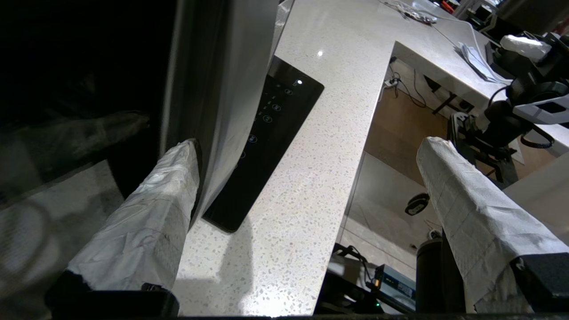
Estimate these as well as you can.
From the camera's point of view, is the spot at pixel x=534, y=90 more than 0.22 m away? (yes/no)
Yes

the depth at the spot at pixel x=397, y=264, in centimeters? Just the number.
113.7

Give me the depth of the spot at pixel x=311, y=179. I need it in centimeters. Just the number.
35.6

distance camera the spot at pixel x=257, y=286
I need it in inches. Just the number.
10.5

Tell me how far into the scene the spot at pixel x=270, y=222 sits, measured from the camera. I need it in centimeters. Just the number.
30.6

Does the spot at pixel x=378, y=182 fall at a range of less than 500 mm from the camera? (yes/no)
No

